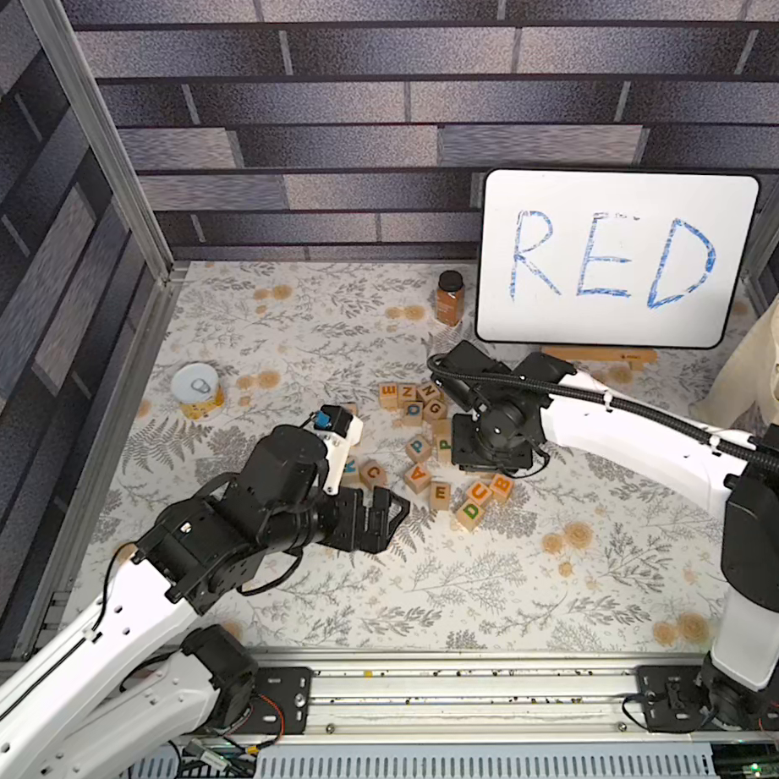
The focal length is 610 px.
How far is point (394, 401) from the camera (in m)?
1.02
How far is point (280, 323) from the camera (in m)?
1.14
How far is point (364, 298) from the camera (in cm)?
118.6
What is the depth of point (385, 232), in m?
1.22
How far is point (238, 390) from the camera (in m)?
1.05
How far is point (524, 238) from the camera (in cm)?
97.0
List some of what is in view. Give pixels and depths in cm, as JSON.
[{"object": "brown spice jar", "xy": [450, 294], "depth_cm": 108.1}, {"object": "white dry-erase board", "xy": [566, 257], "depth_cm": 98.0}]
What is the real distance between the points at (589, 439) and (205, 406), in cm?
65.0
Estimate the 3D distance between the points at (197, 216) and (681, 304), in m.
0.90
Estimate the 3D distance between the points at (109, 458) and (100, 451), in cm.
5.5
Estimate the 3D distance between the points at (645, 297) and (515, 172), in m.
0.30
